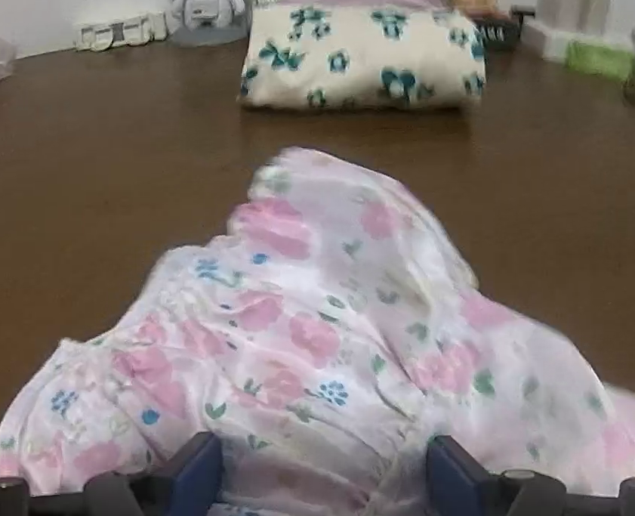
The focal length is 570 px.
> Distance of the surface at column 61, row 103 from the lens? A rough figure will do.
Looks like 42cm.
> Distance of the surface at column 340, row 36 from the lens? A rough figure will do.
Looks like 37cm.
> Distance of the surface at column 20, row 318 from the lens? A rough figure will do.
Looks like 22cm.
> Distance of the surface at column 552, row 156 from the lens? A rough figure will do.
Looks like 35cm.
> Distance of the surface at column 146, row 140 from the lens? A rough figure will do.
Looks like 35cm.
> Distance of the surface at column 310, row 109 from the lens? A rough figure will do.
Looks like 38cm.
